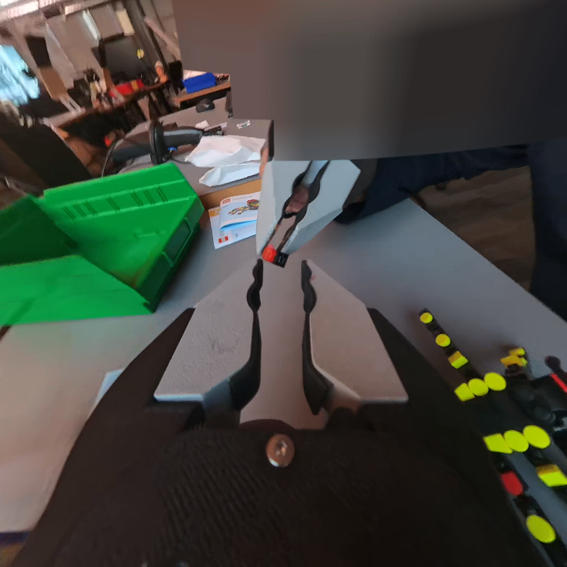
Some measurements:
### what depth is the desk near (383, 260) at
~27 centimetres

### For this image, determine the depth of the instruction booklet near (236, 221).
~38 centimetres

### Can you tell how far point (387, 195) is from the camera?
~32 centimetres

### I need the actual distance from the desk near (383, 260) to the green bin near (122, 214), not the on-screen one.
~42 centimetres

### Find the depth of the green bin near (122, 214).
~41 centimetres

